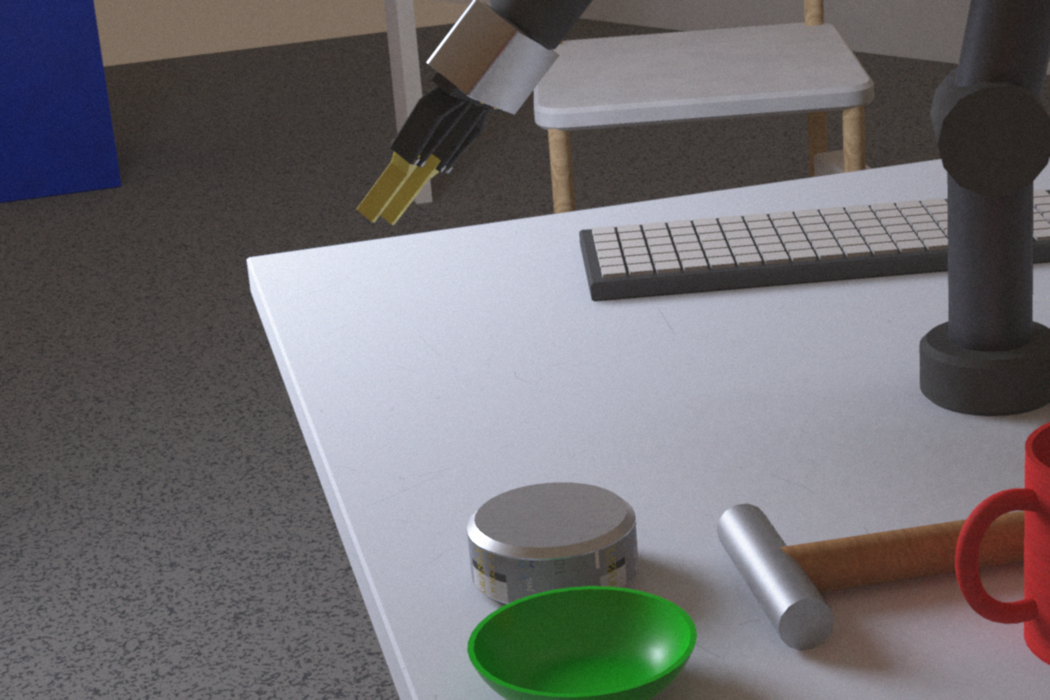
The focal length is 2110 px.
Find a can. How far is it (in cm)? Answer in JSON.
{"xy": [551, 540], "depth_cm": 102.9}
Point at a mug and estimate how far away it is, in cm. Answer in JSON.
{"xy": [1034, 549], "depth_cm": 94.1}
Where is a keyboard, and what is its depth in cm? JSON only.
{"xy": [778, 248], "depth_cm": 148.9}
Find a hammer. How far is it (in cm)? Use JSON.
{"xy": [845, 564], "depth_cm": 101.8}
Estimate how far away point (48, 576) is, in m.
2.581
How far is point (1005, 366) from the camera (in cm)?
120.6
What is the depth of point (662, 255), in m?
1.495
